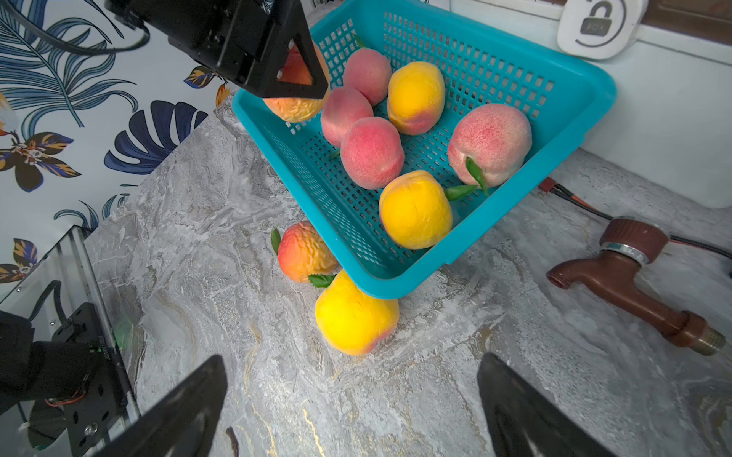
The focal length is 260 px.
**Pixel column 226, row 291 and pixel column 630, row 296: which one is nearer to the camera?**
Pixel column 630, row 296.

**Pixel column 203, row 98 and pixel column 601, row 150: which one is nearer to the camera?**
Pixel column 601, row 150.

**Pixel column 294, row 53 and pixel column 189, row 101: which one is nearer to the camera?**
Pixel column 294, row 53.

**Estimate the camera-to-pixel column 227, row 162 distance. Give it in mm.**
~469 mm.

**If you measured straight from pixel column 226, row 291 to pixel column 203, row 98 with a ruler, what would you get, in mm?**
~451 mm.

